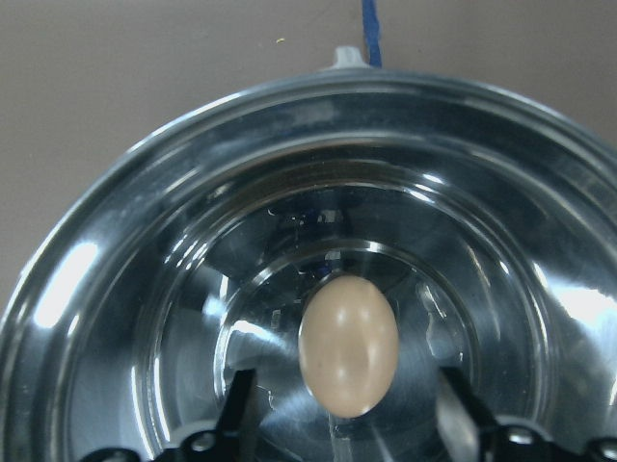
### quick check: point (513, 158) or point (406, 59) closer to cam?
point (513, 158)

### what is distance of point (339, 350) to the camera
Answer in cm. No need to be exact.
18 centimetres

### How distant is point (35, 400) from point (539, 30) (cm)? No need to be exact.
31 centimetres

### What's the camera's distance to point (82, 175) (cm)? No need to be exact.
26 centimetres

